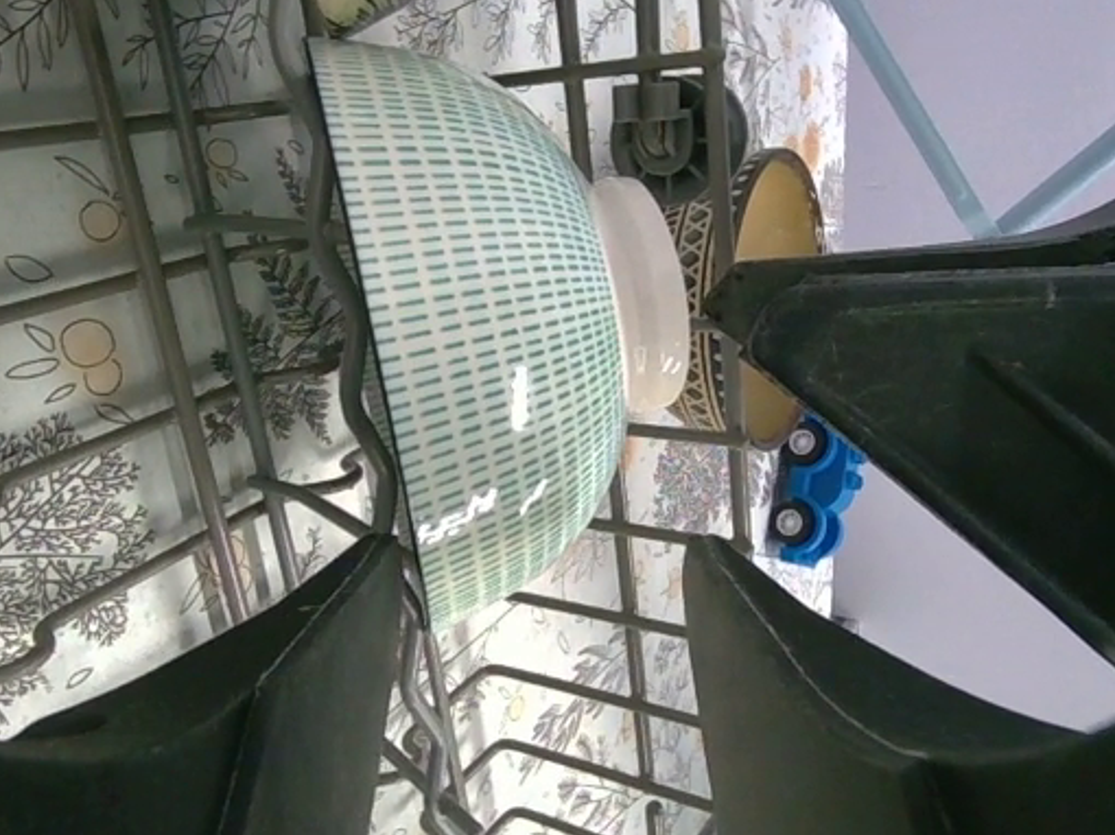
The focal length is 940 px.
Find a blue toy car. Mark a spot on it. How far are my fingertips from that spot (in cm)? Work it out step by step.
Where the fingertips would meet: pixel (546, 544), depth ~ 14.9 cm
Blue toy car: pixel (823, 464), depth ~ 55.5 cm
Ahead = object depth - fingertip depth = 55.5 - 14.9 = 40.6 cm
Right of the fingertips ~ 15.7 cm
Down from the fingertips ~ 0.4 cm
Total distance = sqrt(ahead**2 + right**2 + down**2) = sqrt(40.6**2 + 15.7**2 + 0.4**2) = 43.5 cm
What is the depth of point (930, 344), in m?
0.150
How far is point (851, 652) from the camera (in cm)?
9.5
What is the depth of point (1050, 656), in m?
0.718
